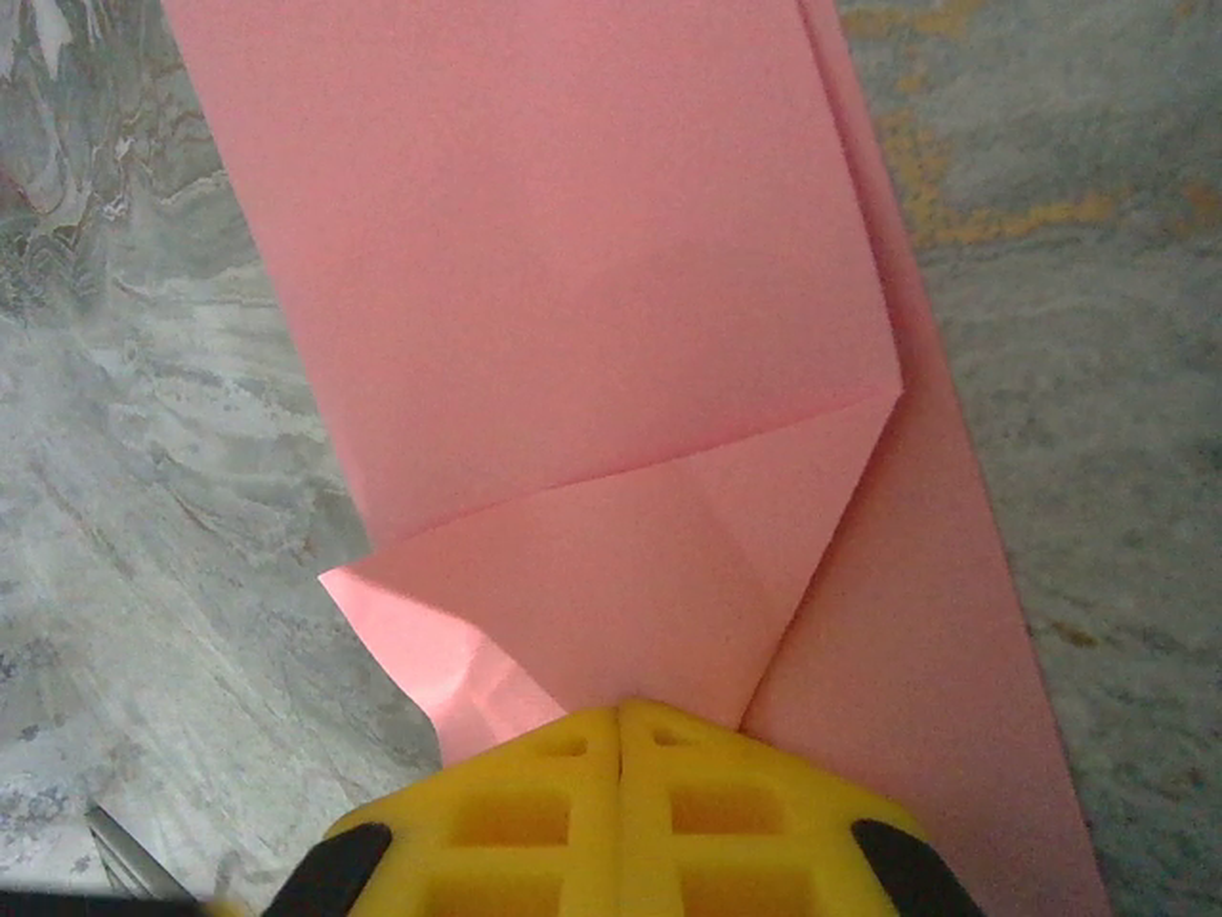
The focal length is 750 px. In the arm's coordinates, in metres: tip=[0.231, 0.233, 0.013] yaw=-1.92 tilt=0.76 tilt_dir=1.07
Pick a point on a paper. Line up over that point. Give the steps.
Paper: at (583, 247)
Going straight down, the gripper lands at: (631, 734)
Error right in the picture ≈ -0.004 m
Error up in the picture ≈ 0.059 m
Picture right, in the arm's axes = (cos(yaw), sin(yaw)) = (cos(-1.92), sin(-1.92)) = (-0.342, -0.940)
Picture up, in the arm's axes = (-sin(yaw), cos(yaw)) = (0.940, -0.342)
Move = error right × picture right + error up × picture up = -0.004 × (-0.342, -0.940) + 0.059 × (0.940, -0.342) = (0.057, -0.016) m
Target = tip + move = (0.231, 0.233) + (0.057, -0.016) = (0.288, 0.217) m
Distance to move = √(0.057² + (-0.016)²) = 0.059 m
Already lined up (within 0.02 m)? 0.059 ≥ 0.02, so no
